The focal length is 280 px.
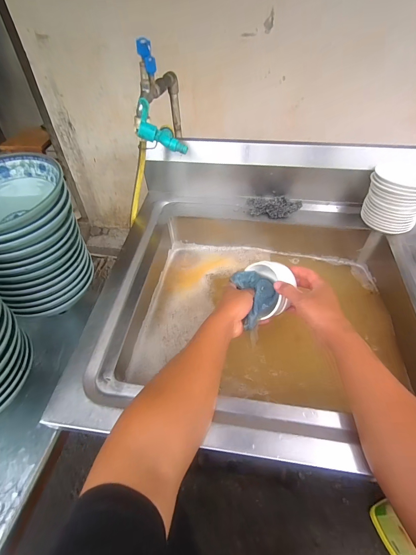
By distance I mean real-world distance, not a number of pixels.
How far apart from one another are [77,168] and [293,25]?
111.0 centimetres

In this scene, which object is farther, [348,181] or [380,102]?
[380,102]

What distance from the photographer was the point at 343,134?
1.11 m

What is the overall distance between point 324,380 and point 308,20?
3.776 feet

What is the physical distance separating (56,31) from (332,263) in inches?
51.90

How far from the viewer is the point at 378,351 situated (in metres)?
0.53

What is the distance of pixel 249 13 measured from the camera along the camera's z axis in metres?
0.96

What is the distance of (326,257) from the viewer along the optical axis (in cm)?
69.6

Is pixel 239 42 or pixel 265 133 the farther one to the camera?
pixel 265 133

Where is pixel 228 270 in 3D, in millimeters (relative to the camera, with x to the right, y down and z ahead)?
(49, -18, 677)

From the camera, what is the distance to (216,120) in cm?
121.4

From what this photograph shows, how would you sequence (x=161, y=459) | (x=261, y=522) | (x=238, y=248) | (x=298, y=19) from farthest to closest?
(x=298, y=19), (x=261, y=522), (x=238, y=248), (x=161, y=459)

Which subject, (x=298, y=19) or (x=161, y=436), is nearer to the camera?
(x=161, y=436)

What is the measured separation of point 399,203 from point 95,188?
1.40 meters

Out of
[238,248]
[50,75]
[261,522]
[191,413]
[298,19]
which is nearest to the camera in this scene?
[191,413]

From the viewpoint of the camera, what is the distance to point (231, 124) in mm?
1209

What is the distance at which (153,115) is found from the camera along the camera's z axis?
101.9cm

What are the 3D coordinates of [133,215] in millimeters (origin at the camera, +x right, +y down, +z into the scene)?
(-174, -144, 649)

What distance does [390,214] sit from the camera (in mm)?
567

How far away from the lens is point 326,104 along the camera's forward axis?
1.07 m

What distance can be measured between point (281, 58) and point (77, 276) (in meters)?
1.08

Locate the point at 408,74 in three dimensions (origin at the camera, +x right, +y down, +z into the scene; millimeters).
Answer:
(697, -704, 967)

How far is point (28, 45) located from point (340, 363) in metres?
1.52
